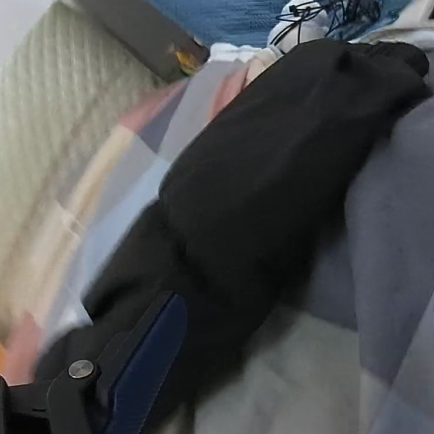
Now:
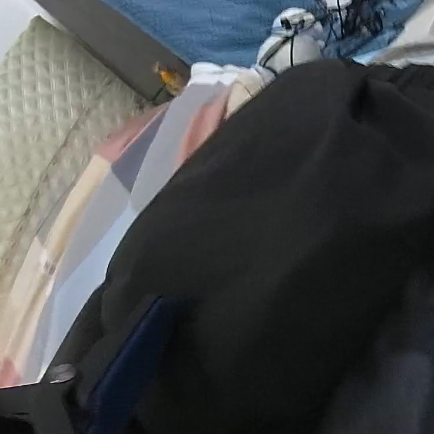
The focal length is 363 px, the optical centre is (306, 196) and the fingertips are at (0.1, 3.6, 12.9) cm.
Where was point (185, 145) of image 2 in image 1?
[212, 108]
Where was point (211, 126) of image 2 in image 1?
[234, 93]
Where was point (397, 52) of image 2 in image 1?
[378, 34]
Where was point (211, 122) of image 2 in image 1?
[234, 89]
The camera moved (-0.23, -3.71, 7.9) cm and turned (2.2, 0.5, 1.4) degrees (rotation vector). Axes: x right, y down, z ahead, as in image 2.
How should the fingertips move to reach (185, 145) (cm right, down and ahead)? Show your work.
Match in image 1: (212, 108)
Lens distortion: small
With the camera's turn undone = (212, 108) rotated by (-2.2, -0.5, -1.4) degrees = (207, 125)
Shift in x = 207 - 185 = 22 px
Pixels from centre = 207 - 306 = -99 px
Depth = (focal length * move right - pixels from centre * move ahead) / shift = (363 * (-0.23) - (-99) * 7.9) / 22 = (-83.49 - (-782.1)) / 22 = 698.61 / 22 = 31.8 cm
Right of the camera ~ -11.1 cm
Down from the camera ~ -4.7 cm
From the fingertips = (right, down, depth) - fingertips = (-11.1, -4.7, 31.8) - (0.1, 3.6, 12.9) = (-11.2, -8.3, 18.9) cm
Between the fingers? no
